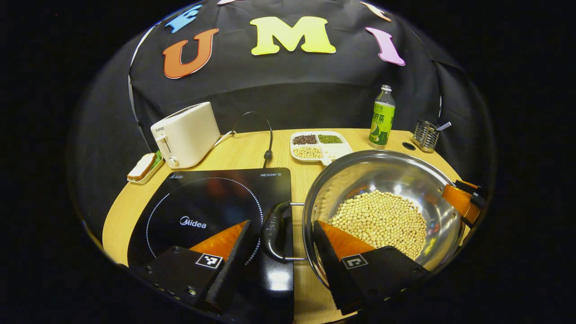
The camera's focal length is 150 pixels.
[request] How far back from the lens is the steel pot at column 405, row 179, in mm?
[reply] It's 194 millimetres away.
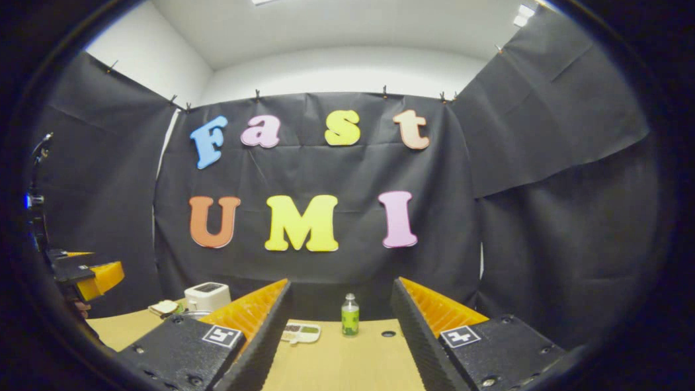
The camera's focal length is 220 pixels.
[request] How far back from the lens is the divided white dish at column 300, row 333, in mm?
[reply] It's 609 millimetres away.
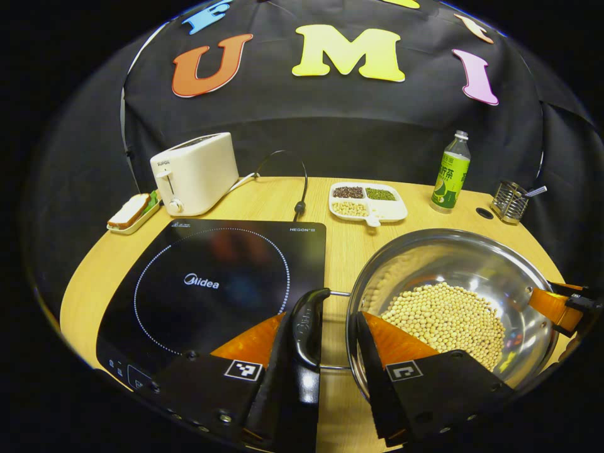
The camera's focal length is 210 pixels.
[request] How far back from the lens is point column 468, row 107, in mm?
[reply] It's 370 millimetres away.
